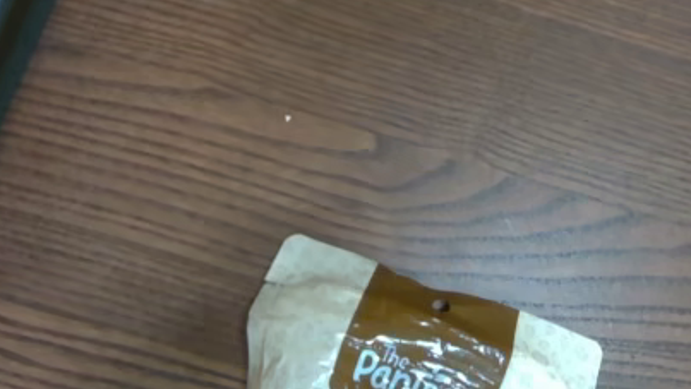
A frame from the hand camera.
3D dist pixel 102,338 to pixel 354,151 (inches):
5.6
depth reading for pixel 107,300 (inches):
10.3
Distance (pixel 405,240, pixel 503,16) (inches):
5.1
